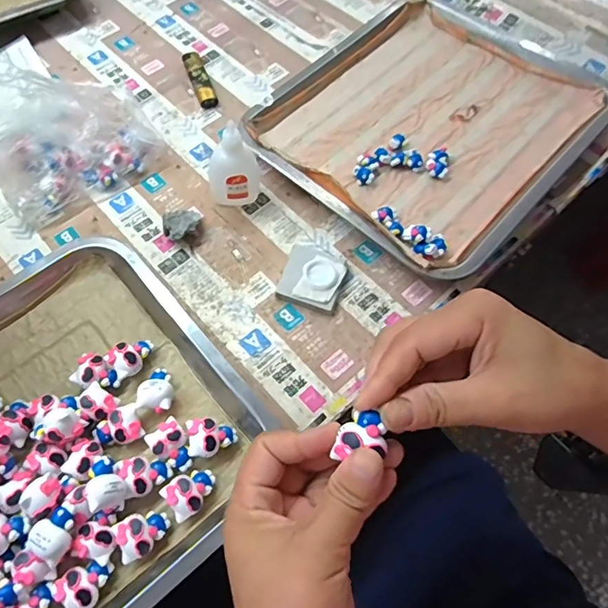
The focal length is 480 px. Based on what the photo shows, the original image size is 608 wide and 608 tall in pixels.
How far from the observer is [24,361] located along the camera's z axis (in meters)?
0.36

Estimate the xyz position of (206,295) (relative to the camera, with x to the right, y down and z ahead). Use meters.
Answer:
(-0.084, -0.007, 0.404)

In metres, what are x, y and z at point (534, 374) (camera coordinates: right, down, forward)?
(0.109, 0.034, 0.247)

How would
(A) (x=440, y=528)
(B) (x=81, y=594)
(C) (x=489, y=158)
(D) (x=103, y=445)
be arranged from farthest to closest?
(C) (x=489, y=158)
(A) (x=440, y=528)
(D) (x=103, y=445)
(B) (x=81, y=594)

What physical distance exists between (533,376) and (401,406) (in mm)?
63

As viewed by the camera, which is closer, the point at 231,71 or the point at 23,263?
the point at 23,263

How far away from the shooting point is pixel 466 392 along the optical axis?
24.9 centimetres

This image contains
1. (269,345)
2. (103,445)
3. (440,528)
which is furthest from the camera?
(440,528)

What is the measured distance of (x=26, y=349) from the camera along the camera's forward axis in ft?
1.20

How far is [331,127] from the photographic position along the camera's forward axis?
49.7 centimetres

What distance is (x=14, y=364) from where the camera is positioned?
359mm

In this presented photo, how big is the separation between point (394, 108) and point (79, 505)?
1.509ft

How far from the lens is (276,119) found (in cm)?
48.7

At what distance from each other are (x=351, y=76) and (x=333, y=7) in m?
0.12

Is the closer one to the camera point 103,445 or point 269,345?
point 103,445

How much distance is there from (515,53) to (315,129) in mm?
234

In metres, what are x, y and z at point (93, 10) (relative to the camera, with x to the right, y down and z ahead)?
(-0.255, -0.355, 0.556)

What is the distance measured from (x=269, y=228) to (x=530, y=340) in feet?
0.83

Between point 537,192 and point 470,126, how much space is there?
0.343 feet

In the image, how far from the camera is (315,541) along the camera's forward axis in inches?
8.77

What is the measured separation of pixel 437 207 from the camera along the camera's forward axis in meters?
0.46

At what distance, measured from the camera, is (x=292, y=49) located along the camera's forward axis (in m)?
0.55
